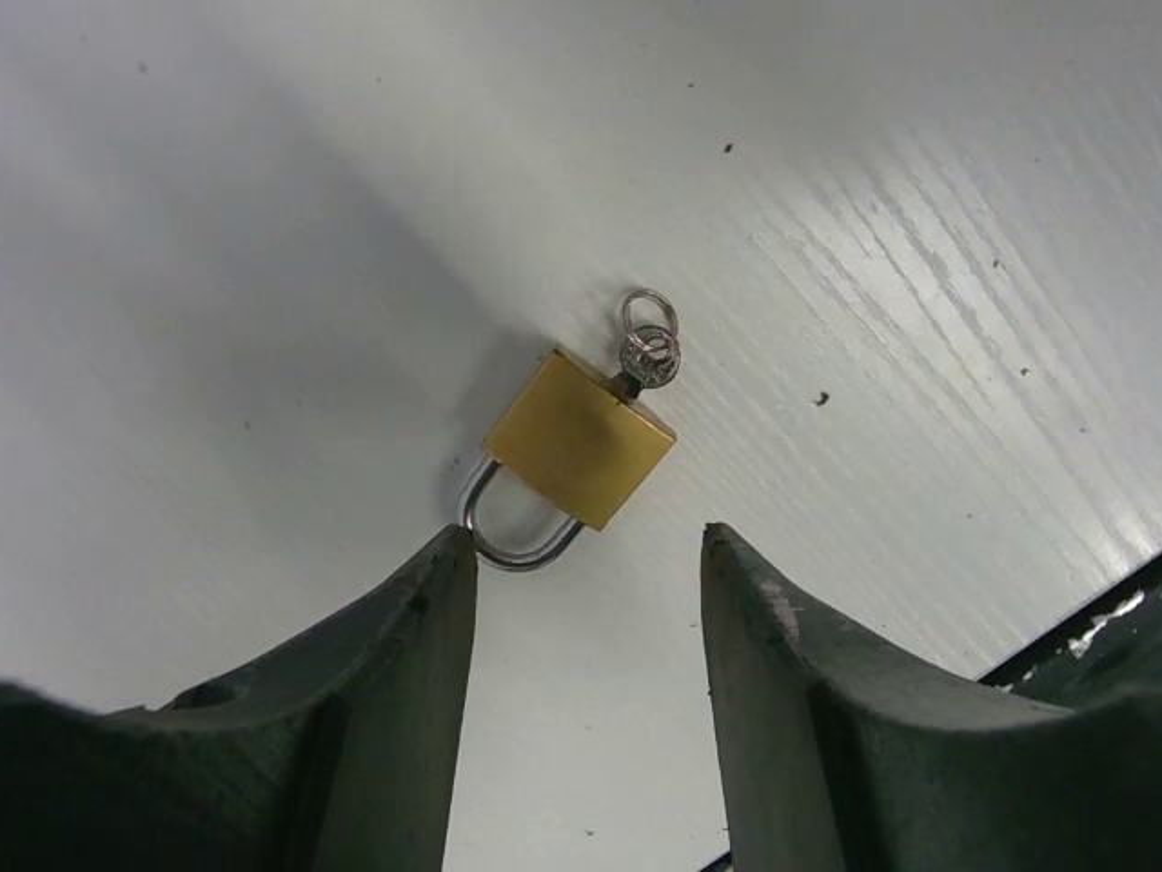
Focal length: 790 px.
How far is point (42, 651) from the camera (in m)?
0.22
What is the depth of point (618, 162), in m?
0.18
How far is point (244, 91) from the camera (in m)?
0.18
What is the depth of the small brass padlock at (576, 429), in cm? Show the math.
Physical size: about 3.5 cm
Endpoints: (527, 387), (640, 484)
Apparent size = sqrt((640 - 527)^2 + (484 - 387)^2) = 149 px
Depth = focal length * physical size / apparent size = 790 * 3.5 / 149 = 18.6 cm
